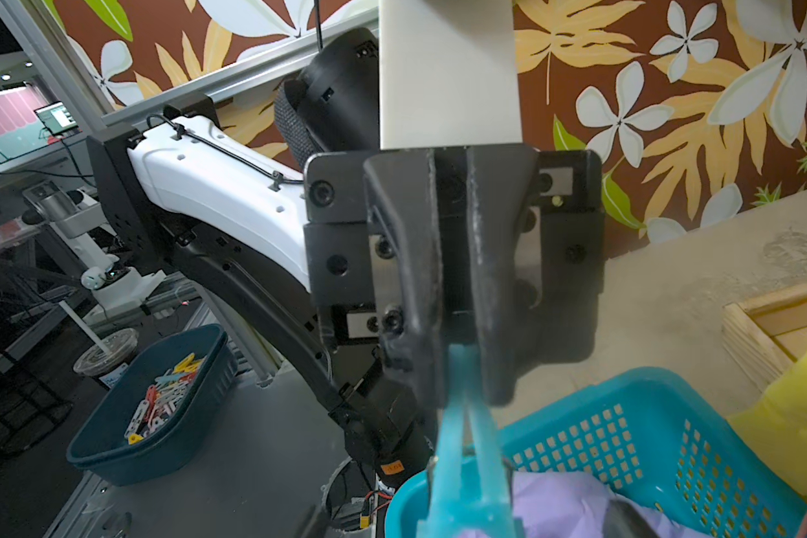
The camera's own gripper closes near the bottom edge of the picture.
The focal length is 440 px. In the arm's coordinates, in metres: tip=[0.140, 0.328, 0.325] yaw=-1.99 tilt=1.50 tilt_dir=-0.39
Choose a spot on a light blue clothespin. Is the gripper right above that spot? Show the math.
Light blue clothespin: pixel (471, 497)
Spot straight below the gripper: (465, 528)
Offset right in the image ~ 0.004 m
Offset up in the image ~ 0.000 m
Image right, in the arm's axes = (cos(yaw), sin(yaw)) = (cos(-1.99), sin(-1.99)) = (-0.407, -0.913)
Image up, in the arm's axes = (-sin(yaw), cos(yaw)) = (0.913, -0.407)
Move = offset right * image right + offset up * image up = 0.004 * (-0.407, -0.913) + 0.000 * (0.913, -0.407) = (-0.002, -0.004) m
Target = tip + move = (0.140, 0.328) + (-0.002, -0.004) = (0.138, 0.324) m
Distance to move = sqrt((-0.002)**2 + (-0.004)**2) = 0.004 m
Lined up (within 0.02 m)? 0.004 < 0.02, so yes
